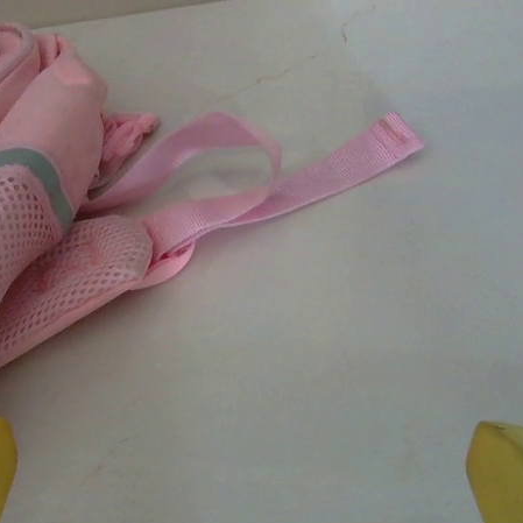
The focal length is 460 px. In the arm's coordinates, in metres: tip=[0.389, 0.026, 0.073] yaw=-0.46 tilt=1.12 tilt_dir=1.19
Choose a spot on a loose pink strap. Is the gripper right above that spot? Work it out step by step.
Loose pink strap: at (331, 175)
Going straight down, the gripper lands at: (272, 504)
Offset right in the image ~ 0.035 m
Offset up in the image ~ 0.145 m
Image right, in the arm's axes = (cos(yaw), sin(yaw)) = (cos(-0.46), sin(-0.46)) = (0.896, -0.444)
Image up, in the arm's axes = (-sin(yaw), cos(yaw)) = (0.444, 0.896)
Move = offset right * image right + offset up * image up = 0.035 * (0.896, -0.444) + 0.145 * (0.444, 0.896) = (0.096, 0.114) m
Goal = tip + move = (0.389, 0.026) + (0.096, 0.114) = (0.485, 0.140) m
Length of the move = sqrt(0.096**2 + 0.114**2) = 0.149 m
Lined up (within 0.02 m)? 0.149 >= 0.02, so no
